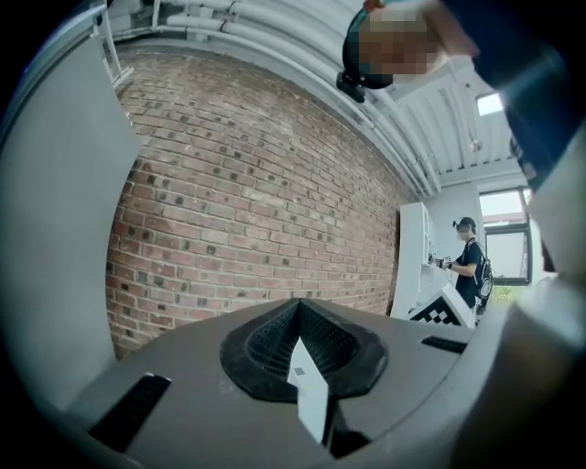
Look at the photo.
Pixel (363, 299) appears at a camera distance of 1025 millimetres.
Of pixel (341, 201) and pixel (398, 256), the one sitting further away is pixel (398, 256).
Looking at pixel (293, 267) and pixel (249, 183), the camera sits closer to pixel (249, 183).
